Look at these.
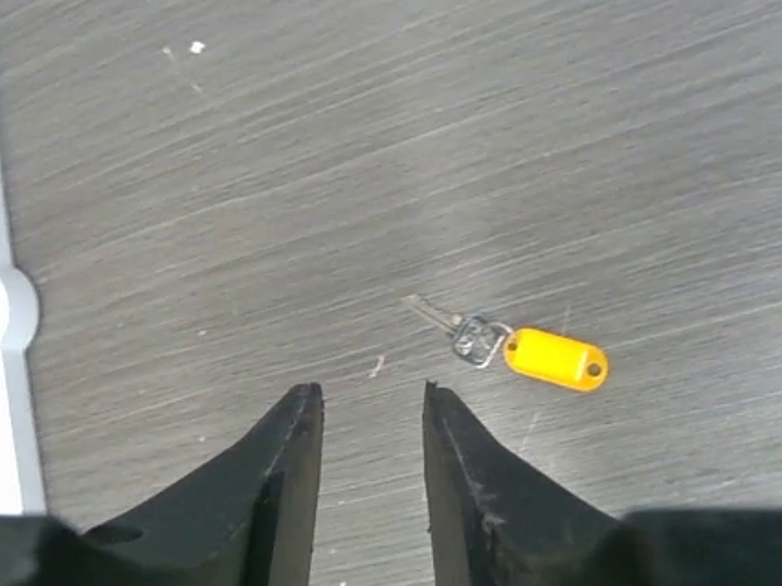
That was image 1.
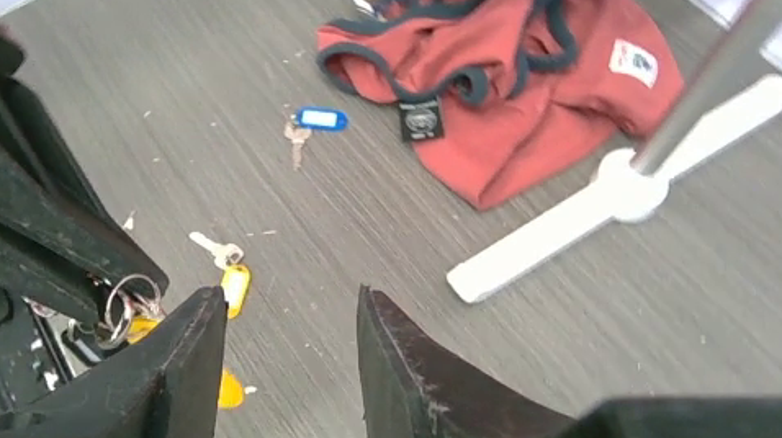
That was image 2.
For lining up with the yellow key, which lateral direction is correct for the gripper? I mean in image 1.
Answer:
right
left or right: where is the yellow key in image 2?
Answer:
left
